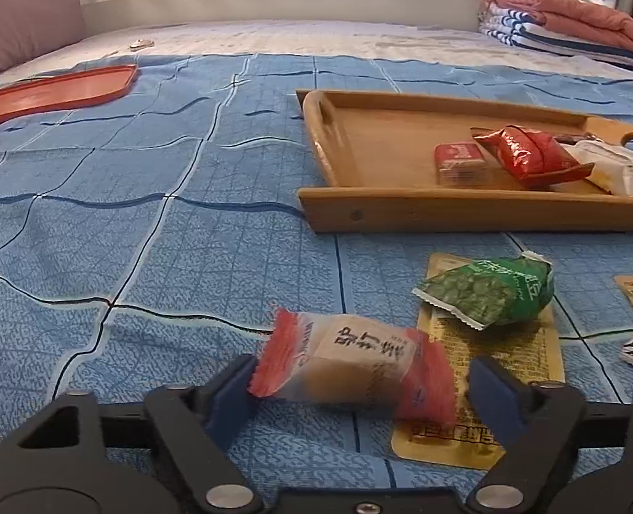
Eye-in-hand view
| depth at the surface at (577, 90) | 68.6cm. |
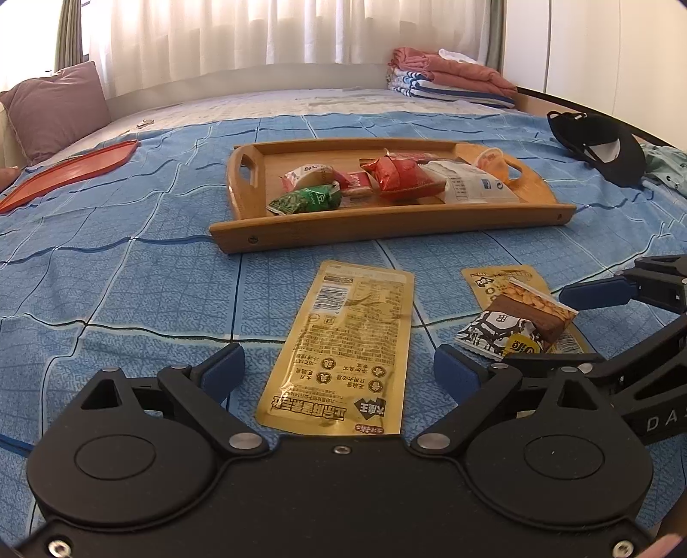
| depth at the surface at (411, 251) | 24.5cm. |
